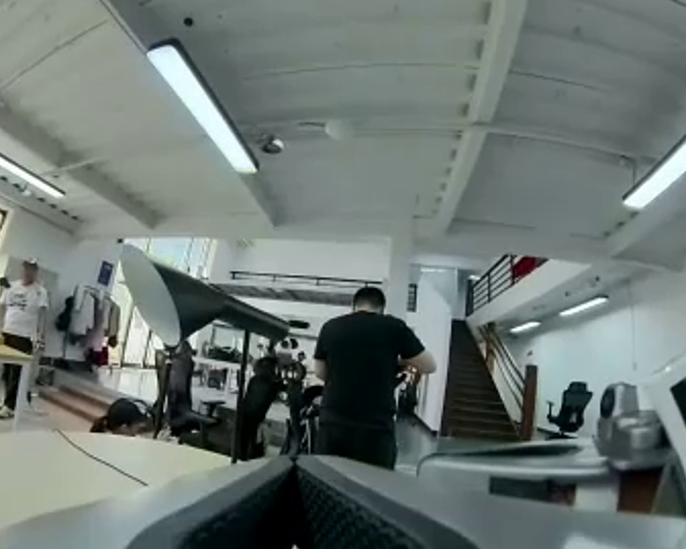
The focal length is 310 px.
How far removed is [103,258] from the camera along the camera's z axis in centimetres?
384.1

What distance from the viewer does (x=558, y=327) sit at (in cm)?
458.5

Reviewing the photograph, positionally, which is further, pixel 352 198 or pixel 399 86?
pixel 352 198

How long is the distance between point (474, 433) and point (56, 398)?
5.450 m

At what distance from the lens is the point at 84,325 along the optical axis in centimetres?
342.0

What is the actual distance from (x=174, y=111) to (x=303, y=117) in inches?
35.92

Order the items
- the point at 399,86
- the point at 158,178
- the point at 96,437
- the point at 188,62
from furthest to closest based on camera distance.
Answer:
the point at 158,178 > the point at 399,86 > the point at 188,62 > the point at 96,437

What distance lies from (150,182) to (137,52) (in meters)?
1.746

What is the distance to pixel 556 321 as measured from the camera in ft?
15.290

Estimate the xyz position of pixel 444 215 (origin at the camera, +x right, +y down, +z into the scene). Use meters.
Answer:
(0.894, -0.522, 2.726)

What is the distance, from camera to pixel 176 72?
1194mm

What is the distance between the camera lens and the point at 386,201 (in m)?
2.869

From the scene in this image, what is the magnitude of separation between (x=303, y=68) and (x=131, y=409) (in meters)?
2.067

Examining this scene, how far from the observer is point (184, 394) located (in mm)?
1907

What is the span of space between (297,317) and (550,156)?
2.416m

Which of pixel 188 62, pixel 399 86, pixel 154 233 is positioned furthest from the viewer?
pixel 154 233

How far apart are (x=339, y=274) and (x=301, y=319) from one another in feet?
6.090

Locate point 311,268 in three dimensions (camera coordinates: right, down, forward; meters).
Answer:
(-0.469, -0.094, 4.614)

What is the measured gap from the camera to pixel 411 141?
82.50 inches

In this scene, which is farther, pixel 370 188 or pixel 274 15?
pixel 370 188

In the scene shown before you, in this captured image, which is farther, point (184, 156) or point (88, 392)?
point (88, 392)

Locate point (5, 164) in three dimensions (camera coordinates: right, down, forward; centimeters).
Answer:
(-281.7, -105.8, 161.9)

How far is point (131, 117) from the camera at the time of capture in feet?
6.004
